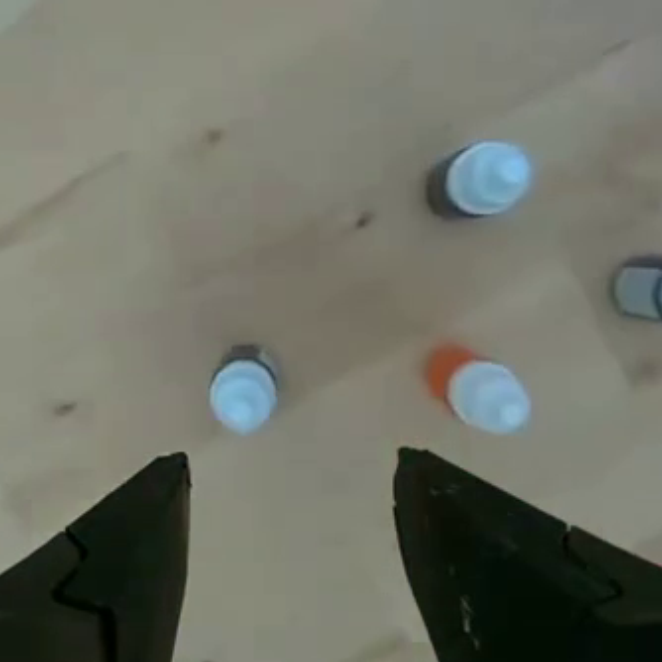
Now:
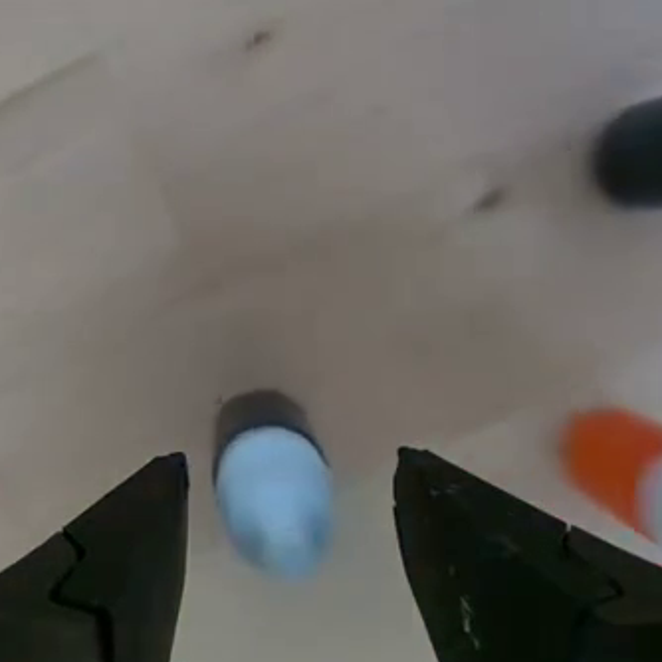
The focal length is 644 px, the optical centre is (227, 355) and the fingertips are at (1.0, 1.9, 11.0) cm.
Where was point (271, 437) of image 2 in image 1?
[242, 368]
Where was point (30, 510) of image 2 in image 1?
[102, 426]
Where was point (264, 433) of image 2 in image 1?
[237, 365]
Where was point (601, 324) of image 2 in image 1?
[441, 292]
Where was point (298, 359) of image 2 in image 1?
[259, 323]
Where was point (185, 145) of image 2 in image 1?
[177, 202]
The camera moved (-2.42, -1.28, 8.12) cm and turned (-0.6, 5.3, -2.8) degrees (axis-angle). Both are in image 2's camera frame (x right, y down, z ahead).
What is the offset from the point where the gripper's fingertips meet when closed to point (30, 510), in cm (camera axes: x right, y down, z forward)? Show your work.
Same point in image 1: (102, 426)
Lens distortion: small
Without the rotation = (102, 426) rotated by (0.6, -5.3, 2.8) degrees = (36, 413)
Parallax in y = 413 - 510 = -97 px
Pixels from centre = 413 - 355 = 58 px
Depth = (focal length * move down - pixels from centre * move ahead) / parallax = (644 * (-1.28) - 58 * 8.12) / (-97) = (-824.32 - 470.96) / (-97) = -1295.28 / (-97) = 13.4 cm
Right of the camera = (x - centre x) * depth / focal length = (30 - 227) * 13.4 / 644 = -4.1 cm
Down from the camera = (y - centre y) * depth / focal length = (510 - 355) * 13.4 / 644 = 3.2 cm
From the fingertips = (right, down, depth) - fingertips = (-4.1, 3.2, 13.4) - (1.0, 1.9, 11.0) = (-5.1, 1.3, 2.4) cm
Between the fingers? no
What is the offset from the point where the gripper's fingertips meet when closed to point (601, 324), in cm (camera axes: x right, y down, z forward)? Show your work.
Same point in image 1: (441, 292)
Lens distortion: small
Without the rotation = (441, 292) rotated by (0.6, -5.3, 2.8) degrees = (380, 296)
Parallax in x = 380 - 601 = -221 px
Pixels from centre = 380 - 227 = 153 px
Depth = (focal length * move right - pixels from centre * move ahead) / parallax = (644 * (-2.42) - 153 * 8.12) / (-221) = (-1558.48 - 1242.36) / (-221) = -2800.84 / (-221) = 12.7 cm
Right of the camera = (x - centre x) * depth / focal length = (601 - 227) * 12.7 / 644 = 7.4 cm
Down from the camera = (y - centre y) * depth / focal length = (324 - 355) * 12.7 / 644 = -0.6 cm
From the fingertips = (right, down, depth) - fingertips = (7.4, -0.6, 12.7) - (1.0, 1.9, 11.0) = (6.4, -2.5, 1.7) cm
Between the fingers? no
